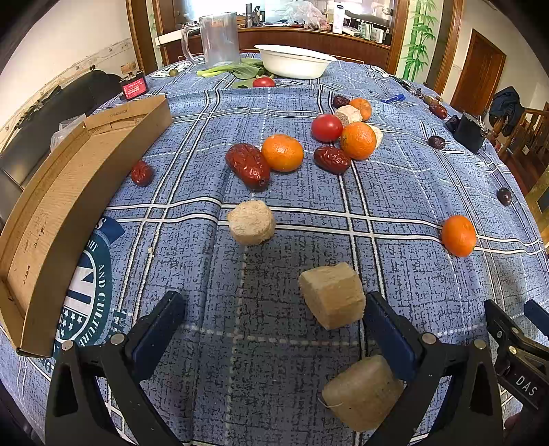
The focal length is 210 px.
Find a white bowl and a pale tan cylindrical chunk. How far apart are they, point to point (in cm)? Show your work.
White bowl: at (294, 62), depth ≈ 26.4 cm
Pale tan cylindrical chunk: at (252, 223), depth ≈ 12.1 cm
Gap across the image ≈ 27.6 cm
Depth gap = 26.4 - 12.1 = 14.3 cm
Distance = √(gap across the image² + depth gap²) = √(27.6² + 14.3²) = 31.1 cm
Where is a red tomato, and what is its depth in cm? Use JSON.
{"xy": [326, 127], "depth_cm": 17.5}
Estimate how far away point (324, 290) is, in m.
0.087
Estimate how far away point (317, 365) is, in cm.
9.2
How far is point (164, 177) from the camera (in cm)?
16.6
